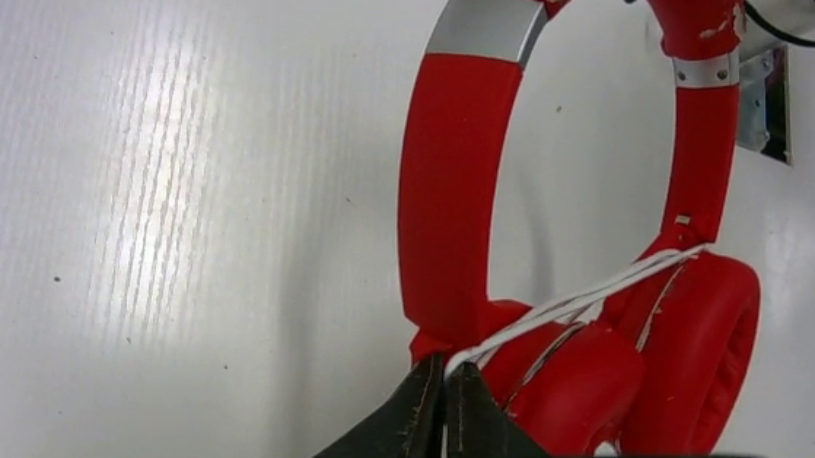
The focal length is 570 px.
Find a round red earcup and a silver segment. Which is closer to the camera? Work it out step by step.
Round red earcup: at (694, 315), depth: about 19.8 cm
Silver segment: at (490, 25), depth: about 11.9 cm
Compare the depths: 11.9 < 19.8
Closer: silver segment
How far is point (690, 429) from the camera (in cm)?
19.6
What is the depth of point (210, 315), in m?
0.262
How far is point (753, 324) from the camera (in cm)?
23.3
